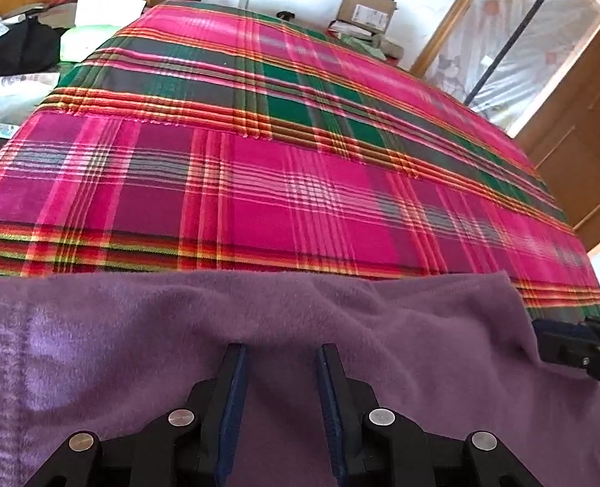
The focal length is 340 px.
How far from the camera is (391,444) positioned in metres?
0.07

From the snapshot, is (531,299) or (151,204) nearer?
(151,204)

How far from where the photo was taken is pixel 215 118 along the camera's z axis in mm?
228

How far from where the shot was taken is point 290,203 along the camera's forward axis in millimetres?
204

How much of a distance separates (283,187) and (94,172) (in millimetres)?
116

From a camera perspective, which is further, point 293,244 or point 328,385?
point 293,244

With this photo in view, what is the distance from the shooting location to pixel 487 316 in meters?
0.17

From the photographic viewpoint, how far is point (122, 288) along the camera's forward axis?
0.330 ft

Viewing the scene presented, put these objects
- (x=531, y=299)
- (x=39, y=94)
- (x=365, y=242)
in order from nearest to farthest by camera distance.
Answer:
(x=365, y=242), (x=531, y=299), (x=39, y=94)

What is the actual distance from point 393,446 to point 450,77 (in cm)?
189.0

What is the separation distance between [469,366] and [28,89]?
588mm

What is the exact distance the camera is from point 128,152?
0.18 m

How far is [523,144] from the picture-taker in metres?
1.53

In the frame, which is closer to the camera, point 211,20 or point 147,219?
point 147,219

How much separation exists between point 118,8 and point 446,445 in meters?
0.61

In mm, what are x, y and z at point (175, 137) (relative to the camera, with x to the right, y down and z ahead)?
(-80, -70, 201)

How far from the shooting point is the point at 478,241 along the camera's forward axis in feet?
0.90

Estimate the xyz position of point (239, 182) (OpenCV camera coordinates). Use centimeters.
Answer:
(-3.6, -3.6, 19.7)

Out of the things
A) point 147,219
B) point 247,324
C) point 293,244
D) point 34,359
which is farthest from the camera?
point 293,244

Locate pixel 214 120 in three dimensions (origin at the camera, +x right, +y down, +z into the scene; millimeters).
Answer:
(-61, -90, 226)

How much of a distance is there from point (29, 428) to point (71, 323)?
3.9cm

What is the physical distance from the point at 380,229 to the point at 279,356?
0.13m

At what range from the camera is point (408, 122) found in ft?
1.20
